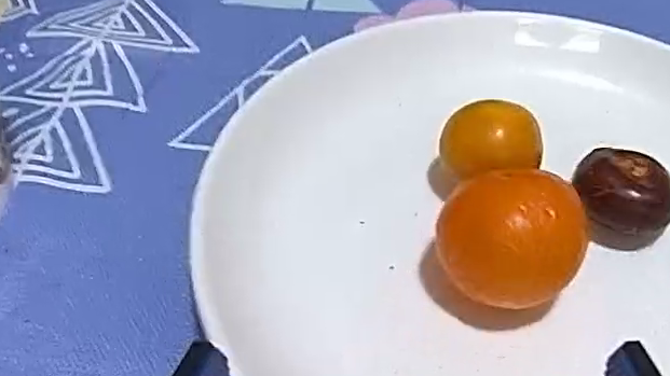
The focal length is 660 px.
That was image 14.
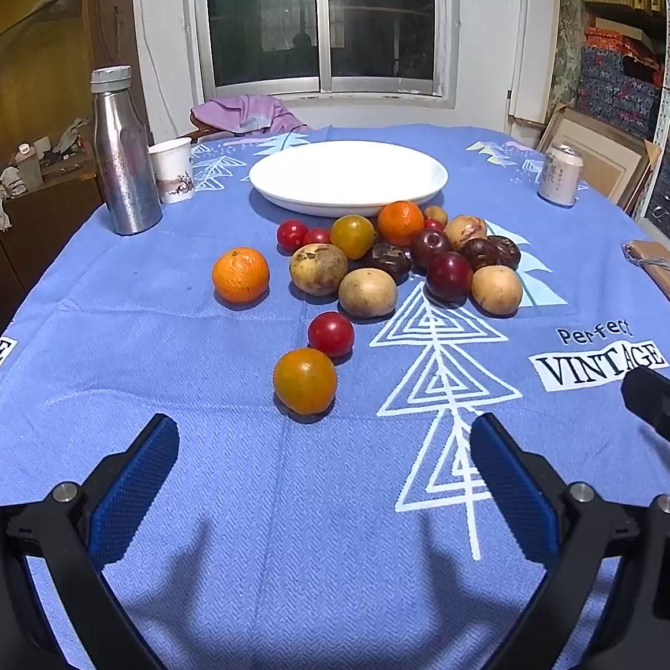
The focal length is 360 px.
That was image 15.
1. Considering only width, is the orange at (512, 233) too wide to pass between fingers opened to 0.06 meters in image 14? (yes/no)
no
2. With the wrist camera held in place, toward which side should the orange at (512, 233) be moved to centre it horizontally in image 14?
left
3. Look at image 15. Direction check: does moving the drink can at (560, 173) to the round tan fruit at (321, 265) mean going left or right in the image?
left
